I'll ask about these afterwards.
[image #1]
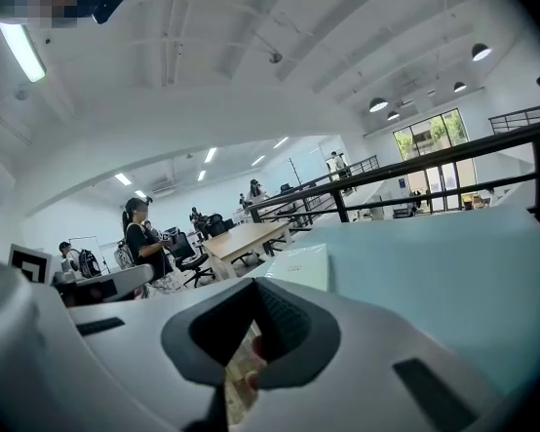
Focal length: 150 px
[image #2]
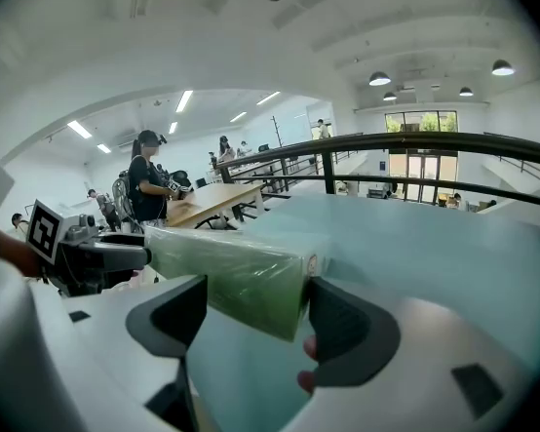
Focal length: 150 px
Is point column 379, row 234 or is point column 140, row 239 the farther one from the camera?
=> Point column 379, row 234
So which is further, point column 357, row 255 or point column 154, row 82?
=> Point column 154, row 82
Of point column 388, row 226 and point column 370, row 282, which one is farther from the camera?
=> Point column 388, row 226
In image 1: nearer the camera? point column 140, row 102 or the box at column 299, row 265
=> The box at column 299, row 265
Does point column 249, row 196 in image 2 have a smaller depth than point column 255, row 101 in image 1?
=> Yes
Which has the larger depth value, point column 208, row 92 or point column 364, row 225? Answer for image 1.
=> Point column 208, row 92
